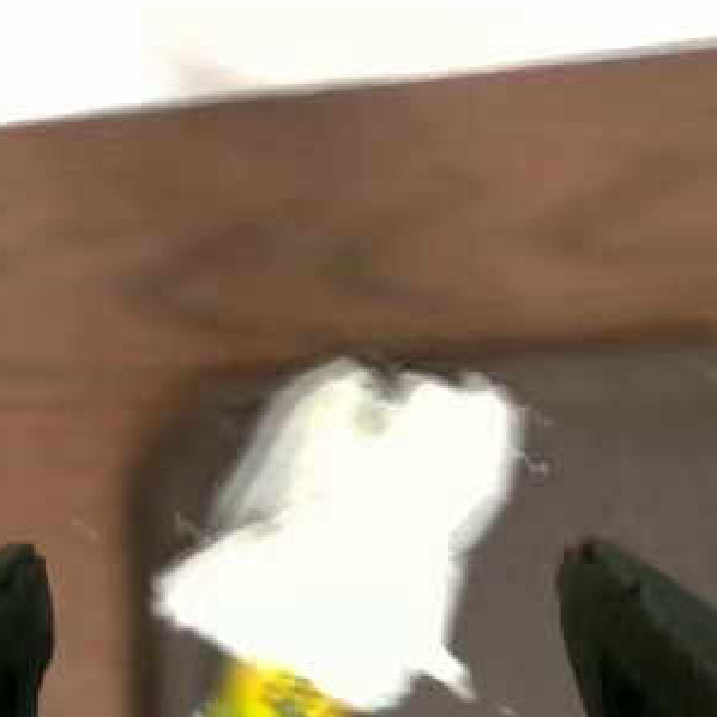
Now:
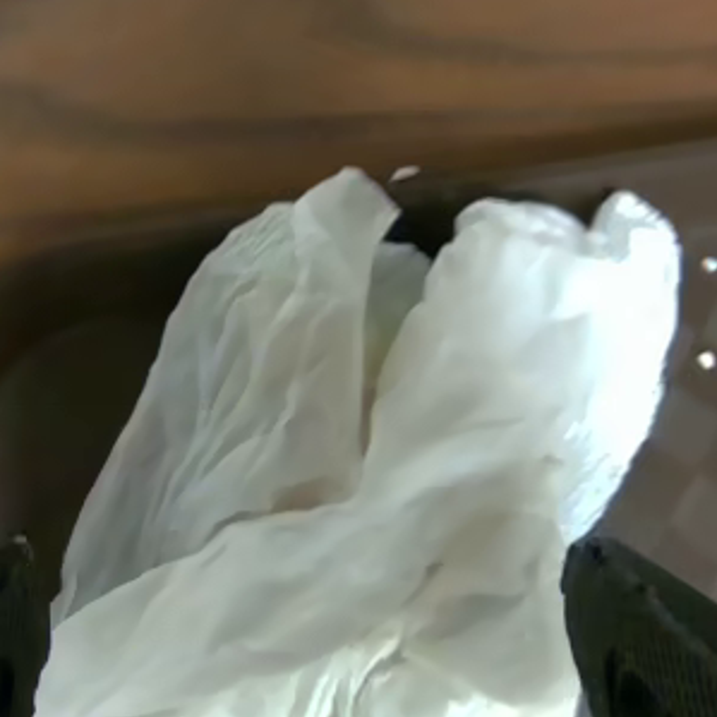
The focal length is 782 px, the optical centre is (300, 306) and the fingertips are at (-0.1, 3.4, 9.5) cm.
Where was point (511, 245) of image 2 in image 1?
[419, 388]
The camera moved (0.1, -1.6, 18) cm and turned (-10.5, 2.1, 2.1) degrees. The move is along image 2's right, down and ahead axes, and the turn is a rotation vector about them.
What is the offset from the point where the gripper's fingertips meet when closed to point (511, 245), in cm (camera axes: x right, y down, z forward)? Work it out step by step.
Same point in image 1: (419, 388)
Lens distortion: small
Without the rotation = (419, 388) rotated by (10.5, -2.1, -2.1) degrees = (390, 240)
Shift in x = 390 - 511 = -121 px
Pixels from centre = 390 - 300 = 90 px
Depth = (focal length · move right - pixels from centre · move ahead) / shift = (782 · 0.1 - 90 · 18) / (-121) = (78.2 - 1620) / (-121) = -1541.8 / (-121) = 12.7 cm
Right of the camera = (x - centre x) · depth / focal length = (511 - 300) · 12.7 / 782 = 3.4 cm
Down from the camera = (y - centre y) · depth / focal length = (245 - 306) · 12.7 / 782 = -1.0 cm
From the fingertips = (right, down, depth) - fingertips = (3.4, -1.0, 12.7) - (-0.1, 3.4, 9.5) = (3.5, -4.4, 3.2) cm
Is that point where the fingertips would close? no
